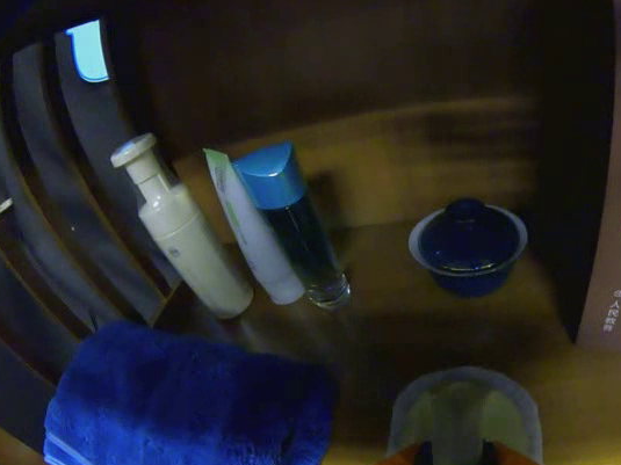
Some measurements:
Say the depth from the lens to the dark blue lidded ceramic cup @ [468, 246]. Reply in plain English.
Seen from the camera, the dark blue lidded ceramic cup @ [468, 246] lies at a depth of 209 millimetres.

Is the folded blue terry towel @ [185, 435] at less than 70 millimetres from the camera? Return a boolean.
False

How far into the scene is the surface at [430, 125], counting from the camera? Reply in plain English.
Looking through the camera, the surface at [430, 125] is about 271 millimetres away.

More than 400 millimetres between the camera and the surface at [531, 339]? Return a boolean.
False

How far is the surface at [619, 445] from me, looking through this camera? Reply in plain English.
Measured from the camera, the surface at [619, 445] is 110 millimetres away.

